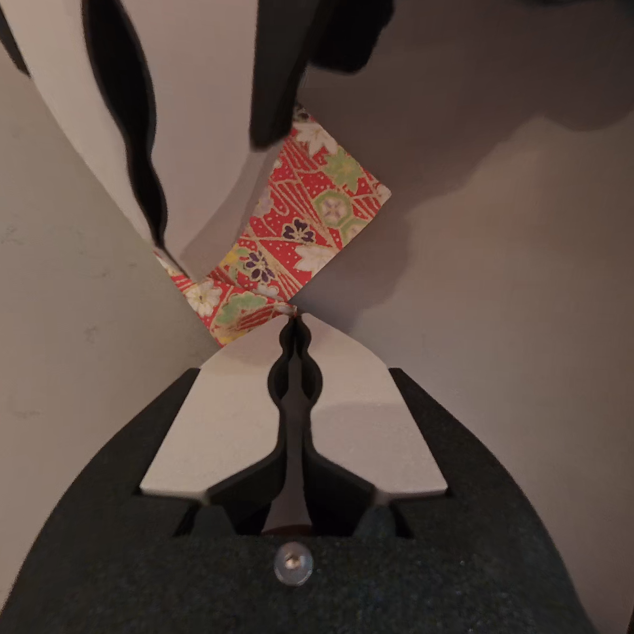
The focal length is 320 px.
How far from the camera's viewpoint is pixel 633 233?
163mm

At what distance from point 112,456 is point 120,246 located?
0.357ft

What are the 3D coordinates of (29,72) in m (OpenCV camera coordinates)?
(-0.066, -0.055, 0.073)

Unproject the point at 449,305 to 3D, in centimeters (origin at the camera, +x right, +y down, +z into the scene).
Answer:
(6.1, -0.4, 15.3)

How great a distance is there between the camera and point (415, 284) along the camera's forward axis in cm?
15.3

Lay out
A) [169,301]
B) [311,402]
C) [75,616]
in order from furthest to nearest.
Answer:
[169,301] → [311,402] → [75,616]

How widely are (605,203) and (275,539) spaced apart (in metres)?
0.202

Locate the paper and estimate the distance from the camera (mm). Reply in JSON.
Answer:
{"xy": [301, 216], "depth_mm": 151}

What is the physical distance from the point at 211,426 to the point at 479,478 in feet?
0.195

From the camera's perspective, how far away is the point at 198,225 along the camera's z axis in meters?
0.082

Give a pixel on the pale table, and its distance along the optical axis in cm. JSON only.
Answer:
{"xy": [494, 311], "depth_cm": 15.5}

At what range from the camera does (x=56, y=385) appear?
0.134 meters

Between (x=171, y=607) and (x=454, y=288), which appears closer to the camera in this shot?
(x=171, y=607)

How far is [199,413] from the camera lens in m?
0.077

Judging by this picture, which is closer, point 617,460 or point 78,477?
point 78,477

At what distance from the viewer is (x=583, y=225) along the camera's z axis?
0.530ft

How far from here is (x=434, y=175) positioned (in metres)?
0.158

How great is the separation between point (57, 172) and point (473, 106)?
193 mm

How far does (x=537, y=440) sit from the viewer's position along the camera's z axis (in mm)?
150
